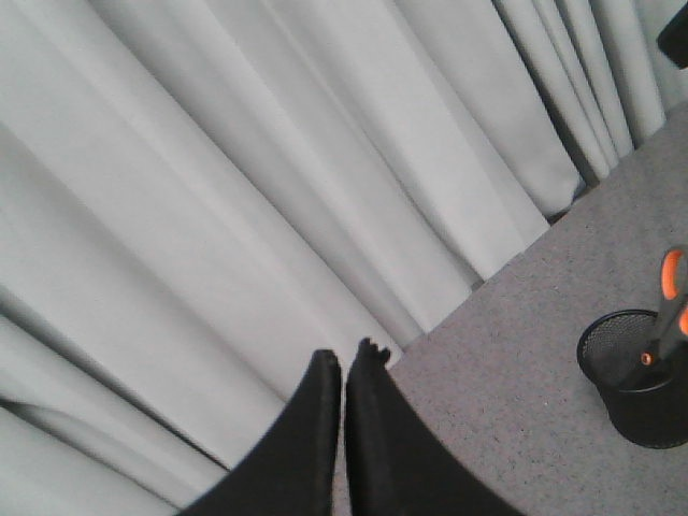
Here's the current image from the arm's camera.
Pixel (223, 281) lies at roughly 619 mm from the camera.
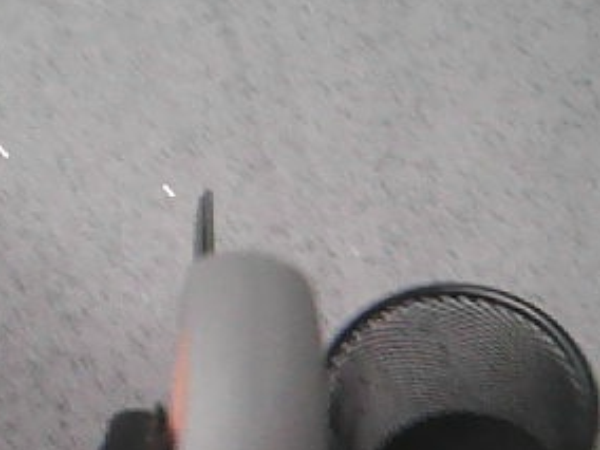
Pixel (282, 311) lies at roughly 76 mm from the camera.
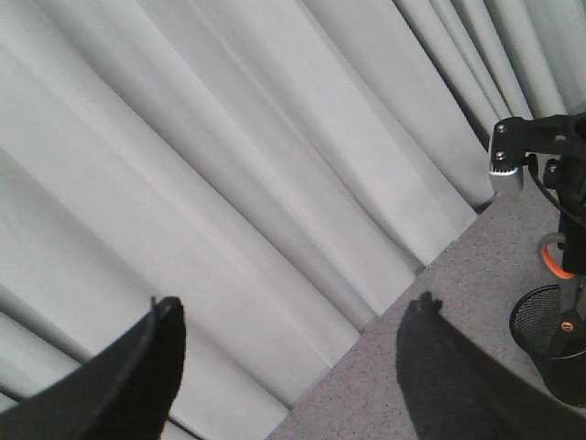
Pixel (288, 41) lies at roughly 572 mm from the camera.
